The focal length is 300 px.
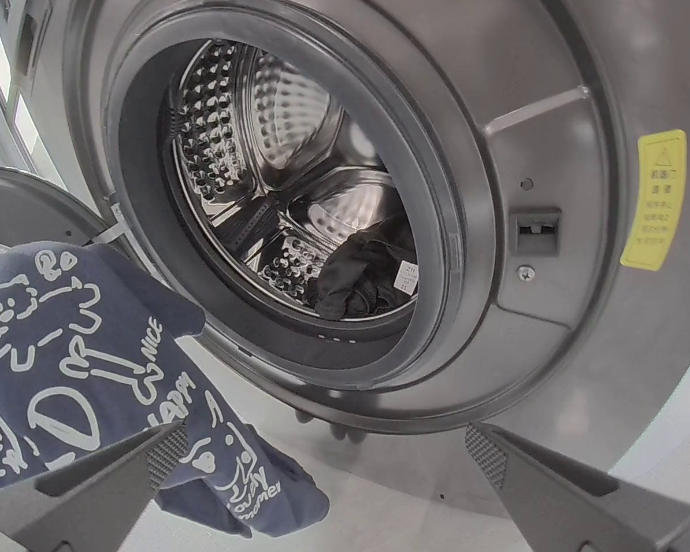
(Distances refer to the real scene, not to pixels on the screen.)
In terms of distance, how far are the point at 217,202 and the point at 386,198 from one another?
0.935ft

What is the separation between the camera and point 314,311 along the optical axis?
359 mm

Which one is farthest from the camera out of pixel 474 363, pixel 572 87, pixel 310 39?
pixel 474 363

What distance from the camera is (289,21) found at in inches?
3.95

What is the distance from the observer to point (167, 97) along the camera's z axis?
21.1 cm

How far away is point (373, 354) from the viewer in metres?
0.260

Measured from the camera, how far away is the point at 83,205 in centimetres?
26.1

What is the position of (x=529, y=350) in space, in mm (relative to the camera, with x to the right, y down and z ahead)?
(102, 41, 150)

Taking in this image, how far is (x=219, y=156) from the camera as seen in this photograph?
0.470m

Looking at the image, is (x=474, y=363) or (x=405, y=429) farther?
(x=405, y=429)

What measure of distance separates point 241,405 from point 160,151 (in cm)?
44.9

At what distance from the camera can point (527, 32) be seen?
0.238ft

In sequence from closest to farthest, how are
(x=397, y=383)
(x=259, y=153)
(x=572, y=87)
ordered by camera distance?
(x=572, y=87) < (x=397, y=383) < (x=259, y=153)

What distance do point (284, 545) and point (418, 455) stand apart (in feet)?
1.058

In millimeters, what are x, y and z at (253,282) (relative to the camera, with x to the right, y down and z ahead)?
(-118, 9, 374)

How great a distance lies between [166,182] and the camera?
11.08 inches

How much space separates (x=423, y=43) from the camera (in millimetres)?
91

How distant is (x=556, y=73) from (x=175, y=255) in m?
0.354

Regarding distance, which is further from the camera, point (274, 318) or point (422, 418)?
point (274, 318)

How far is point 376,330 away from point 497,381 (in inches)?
5.16

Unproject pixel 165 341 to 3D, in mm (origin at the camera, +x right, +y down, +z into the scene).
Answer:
(-110, 41, 164)

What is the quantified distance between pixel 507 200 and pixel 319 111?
0.372 m

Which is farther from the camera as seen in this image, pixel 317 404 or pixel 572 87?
pixel 317 404
